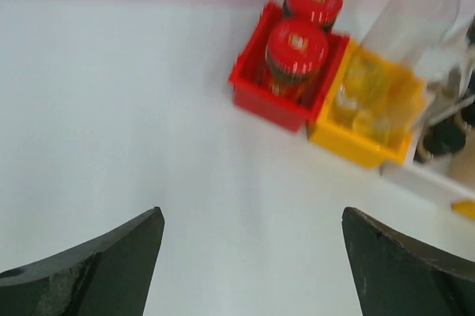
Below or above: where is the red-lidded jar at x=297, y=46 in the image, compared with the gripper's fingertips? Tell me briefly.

In the image, the red-lidded jar at x=297, y=46 is above the gripper's fingertips.

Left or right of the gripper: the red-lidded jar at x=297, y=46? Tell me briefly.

In this image, the red-lidded jar at x=297, y=46 sits on the gripper's right.

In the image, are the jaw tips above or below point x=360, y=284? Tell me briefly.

In the image, the jaw tips are above point x=360, y=284.

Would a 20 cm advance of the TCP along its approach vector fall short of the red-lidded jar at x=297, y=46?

yep

